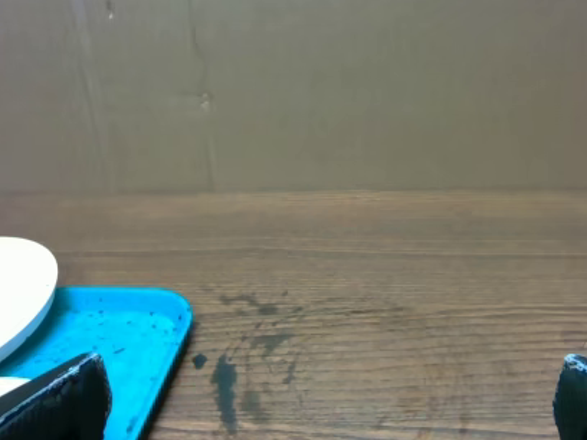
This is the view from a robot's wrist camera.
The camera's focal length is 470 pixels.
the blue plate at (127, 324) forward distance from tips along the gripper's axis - 23.6 cm
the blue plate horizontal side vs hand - left
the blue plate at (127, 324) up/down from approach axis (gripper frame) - down 17.5 cm
